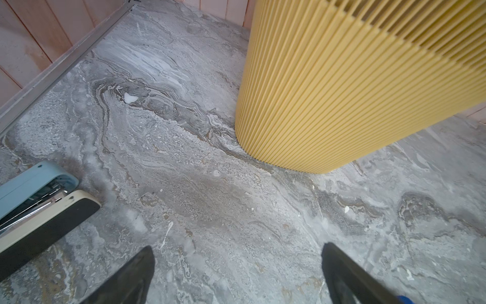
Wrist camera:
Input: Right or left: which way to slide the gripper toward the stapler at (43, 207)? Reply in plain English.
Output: The side of the gripper that the stapler at (43, 207) is on is the left.
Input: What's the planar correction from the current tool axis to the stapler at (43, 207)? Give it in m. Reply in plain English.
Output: In the end effector's frame, pointing the fingers straight at the stapler at (43, 207) calls for a shift of 0.192 m to the left and 0.030 m down.
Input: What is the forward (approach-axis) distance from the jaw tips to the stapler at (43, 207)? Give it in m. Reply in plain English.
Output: Depth-wise, along the approach, the stapler at (43, 207) lies in front of the fingers by 0.071 m.
